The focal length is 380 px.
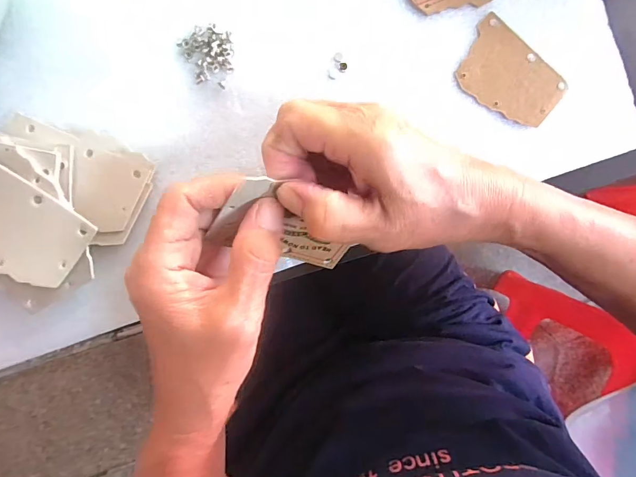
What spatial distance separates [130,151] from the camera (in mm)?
251

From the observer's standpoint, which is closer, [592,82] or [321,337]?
[592,82]

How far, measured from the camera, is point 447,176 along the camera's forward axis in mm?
182

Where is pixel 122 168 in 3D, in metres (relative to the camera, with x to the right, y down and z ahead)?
(-0.121, -0.044, 0.249)

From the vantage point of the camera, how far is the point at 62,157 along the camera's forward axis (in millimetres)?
241

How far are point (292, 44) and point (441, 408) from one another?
29.3 cm

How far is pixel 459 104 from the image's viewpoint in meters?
0.26

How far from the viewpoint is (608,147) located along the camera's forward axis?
262 mm

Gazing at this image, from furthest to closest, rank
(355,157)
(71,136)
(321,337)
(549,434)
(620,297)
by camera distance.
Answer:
(321,337) > (549,434) > (71,136) > (620,297) > (355,157)

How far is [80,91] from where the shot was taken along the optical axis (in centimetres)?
25.4

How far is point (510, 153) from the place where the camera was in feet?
0.85

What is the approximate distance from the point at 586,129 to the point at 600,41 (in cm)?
6.8

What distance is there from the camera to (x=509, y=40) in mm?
254

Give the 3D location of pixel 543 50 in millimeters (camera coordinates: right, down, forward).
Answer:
(161, -134, 255)

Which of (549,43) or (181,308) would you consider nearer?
(181,308)

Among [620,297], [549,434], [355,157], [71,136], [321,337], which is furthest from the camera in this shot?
[321,337]

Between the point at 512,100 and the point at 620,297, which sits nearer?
the point at 620,297

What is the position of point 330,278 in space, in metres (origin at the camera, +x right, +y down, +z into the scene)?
(0.016, 0.045, 0.445)

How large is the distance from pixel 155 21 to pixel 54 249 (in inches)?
6.01

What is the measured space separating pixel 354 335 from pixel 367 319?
23 millimetres

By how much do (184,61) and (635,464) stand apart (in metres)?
0.76

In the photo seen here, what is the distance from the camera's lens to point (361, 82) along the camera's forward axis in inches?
10.00
